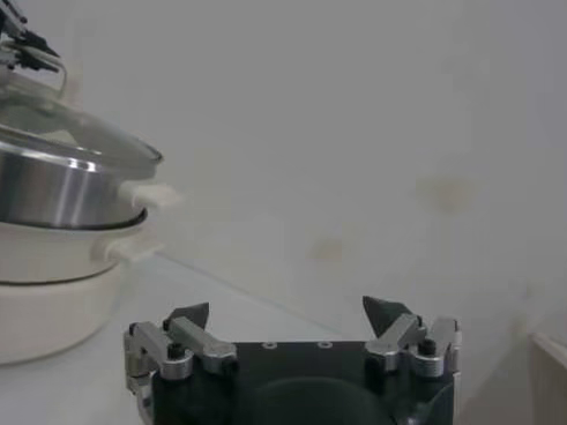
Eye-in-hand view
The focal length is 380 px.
(1) How far into the scene is the point at (470, 259), counting from the camera? [cm]
Solution: about 68.8 cm
(2) Can you tell how far the point at (450, 304) is from the camera? [cm]
Solution: about 70.3 cm
(3) Not the pixel distance, the real one: how far is the point at (450, 304) from the point at (516, 379)? [cm]
Solution: about 18.8 cm
(4) Is the point at (521, 51) less than 40 cm out from the lens? Reply YES or NO.
Solution: NO
